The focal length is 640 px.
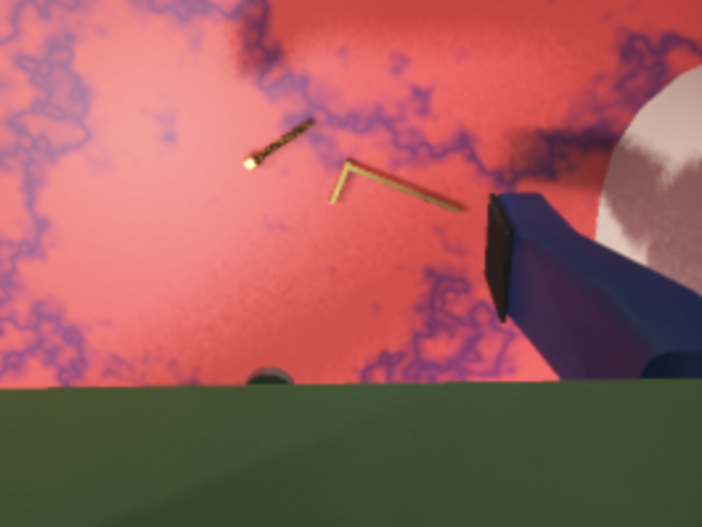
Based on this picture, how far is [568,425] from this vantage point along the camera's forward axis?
0.05 m

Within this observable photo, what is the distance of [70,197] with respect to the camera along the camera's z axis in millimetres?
221

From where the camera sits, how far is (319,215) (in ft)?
0.71

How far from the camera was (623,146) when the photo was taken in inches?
7.57

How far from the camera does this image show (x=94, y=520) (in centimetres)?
4.7

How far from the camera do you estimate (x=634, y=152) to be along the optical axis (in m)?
0.18

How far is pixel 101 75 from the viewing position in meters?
0.20

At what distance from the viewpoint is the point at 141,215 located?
0.22m
